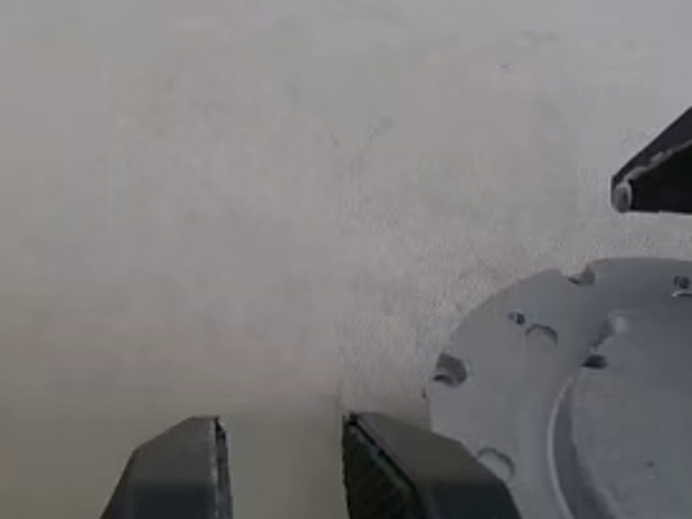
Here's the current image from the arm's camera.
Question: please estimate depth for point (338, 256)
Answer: around 209 mm

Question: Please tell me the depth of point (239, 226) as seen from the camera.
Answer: around 212 mm

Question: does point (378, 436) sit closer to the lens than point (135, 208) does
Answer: yes

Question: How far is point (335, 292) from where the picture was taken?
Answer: around 201 mm

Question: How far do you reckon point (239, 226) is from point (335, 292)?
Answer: around 27 mm

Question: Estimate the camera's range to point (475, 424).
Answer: around 131 mm

